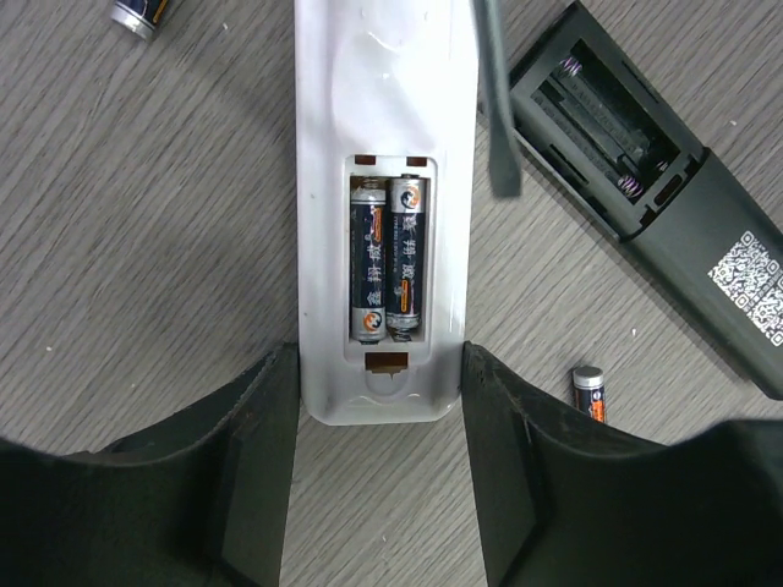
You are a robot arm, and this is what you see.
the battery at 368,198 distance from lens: 13 cm
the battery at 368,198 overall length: 4 cm
